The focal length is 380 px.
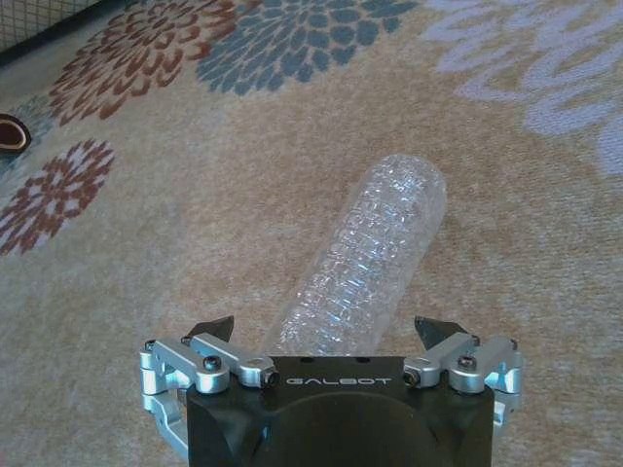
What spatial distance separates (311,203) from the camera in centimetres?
35.1

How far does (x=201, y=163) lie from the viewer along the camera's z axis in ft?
1.500

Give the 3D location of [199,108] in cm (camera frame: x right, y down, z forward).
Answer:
(-15.3, -18.0, 53.8)

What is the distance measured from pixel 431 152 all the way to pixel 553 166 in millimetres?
93

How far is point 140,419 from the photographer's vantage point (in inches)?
11.59

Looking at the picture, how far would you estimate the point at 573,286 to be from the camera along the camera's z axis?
0.230 m

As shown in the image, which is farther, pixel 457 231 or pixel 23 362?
pixel 23 362

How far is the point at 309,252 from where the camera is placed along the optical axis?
0.322 meters

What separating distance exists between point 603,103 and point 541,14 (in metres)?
0.143

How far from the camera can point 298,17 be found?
57.5 cm

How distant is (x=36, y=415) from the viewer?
1.109 feet

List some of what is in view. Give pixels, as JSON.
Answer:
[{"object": "clear plastic bottle", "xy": [365, 263]}]

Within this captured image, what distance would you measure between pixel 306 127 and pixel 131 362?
28.8 cm

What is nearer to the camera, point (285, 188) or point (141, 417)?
point (141, 417)

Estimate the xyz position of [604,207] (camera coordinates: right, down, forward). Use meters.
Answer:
(0.196, -0.018, 0.249)

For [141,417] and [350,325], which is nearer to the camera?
[350,325]

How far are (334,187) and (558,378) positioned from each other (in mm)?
222

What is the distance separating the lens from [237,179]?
0.414m
